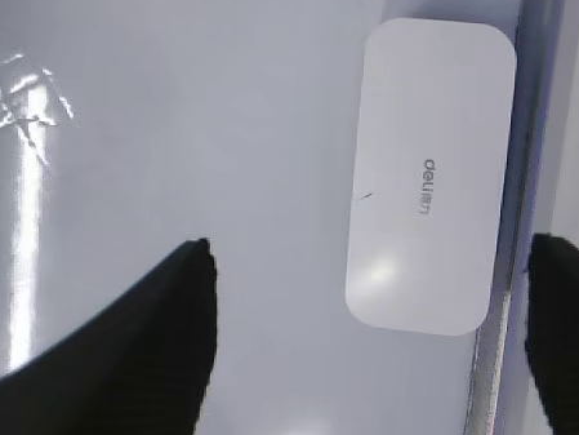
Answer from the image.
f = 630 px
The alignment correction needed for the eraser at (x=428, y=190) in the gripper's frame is 2.7 cm right and 5.1 cm down.
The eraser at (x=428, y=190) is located 14.1 cm from the end effector's fingertips.
